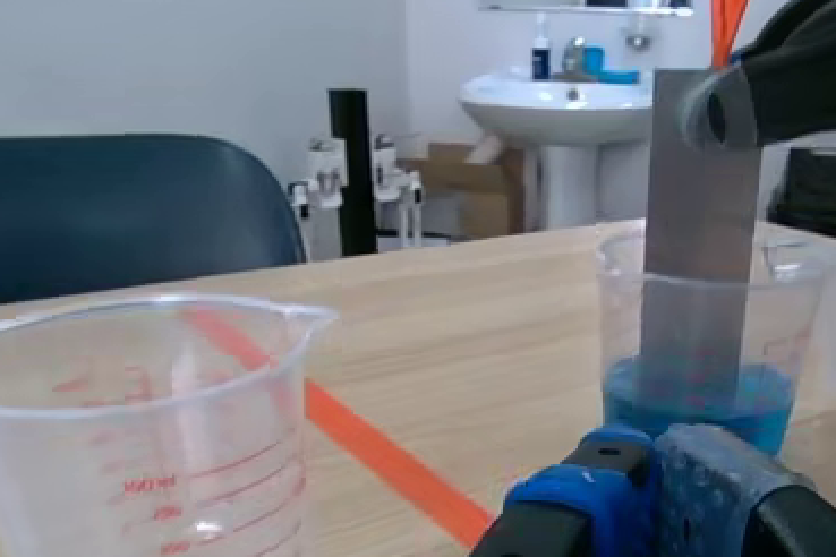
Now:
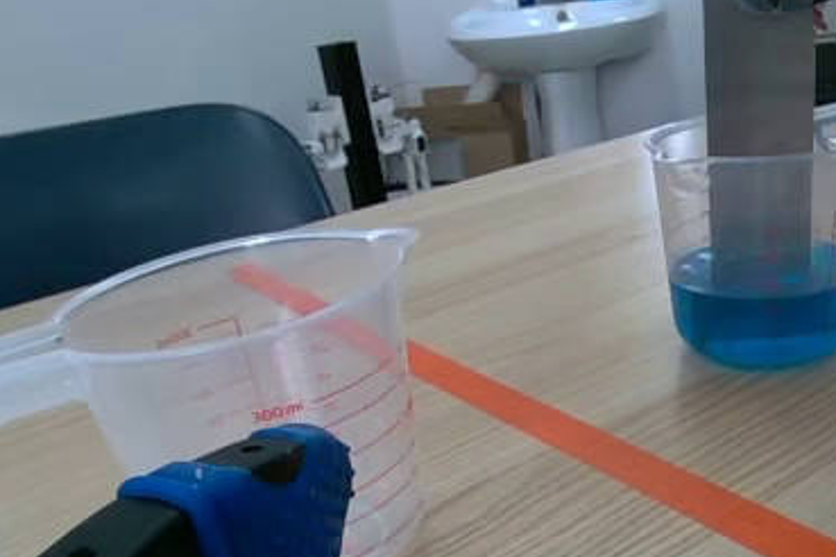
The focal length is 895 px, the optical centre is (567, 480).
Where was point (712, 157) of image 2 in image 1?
[649, 274]
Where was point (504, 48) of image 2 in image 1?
[512, 116]
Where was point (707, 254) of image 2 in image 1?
[636, 367]
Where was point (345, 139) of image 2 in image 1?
[343, 181]
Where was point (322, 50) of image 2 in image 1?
[332, 94]
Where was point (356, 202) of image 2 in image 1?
[345, 246]
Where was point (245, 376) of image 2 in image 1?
[118, 446]
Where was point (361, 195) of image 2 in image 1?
[351, 238]
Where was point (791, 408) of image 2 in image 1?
hidden
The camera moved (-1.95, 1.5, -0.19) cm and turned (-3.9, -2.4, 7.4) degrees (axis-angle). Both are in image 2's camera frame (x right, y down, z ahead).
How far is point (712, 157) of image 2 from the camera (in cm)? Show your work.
In image 1: (649, 274)
Lens distortion: small
Corrected for the turn = (649, 274) rotated by (3.9, 2.4, -7.4) degrees = (657, 196)
Disparity in x = 657 − 712 = -55 px
Pixels from centre = 657 − 567 = 90 px
Depth = (focal length × move right − pixels from centre × move ahead) ÷ disparity = (895 × (-1.95) − 90 × (-0.19)) ÷ (-55) = (-1745.25 − (-17.1)) ÷ (-55) = -1728.15 ÷ (-55) = 31.4 cm
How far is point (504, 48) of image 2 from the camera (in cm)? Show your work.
In image 1: (512, 116)
Lens distortion: small
Corrected for the turn = (512, 116) rotated by (3.9, 2.4, -7.4) degrees = (497, 52)
Disparity in x = 497 − 504 = -7 px, too small to triangulate
Estimated depth ≈ 229.3 cm
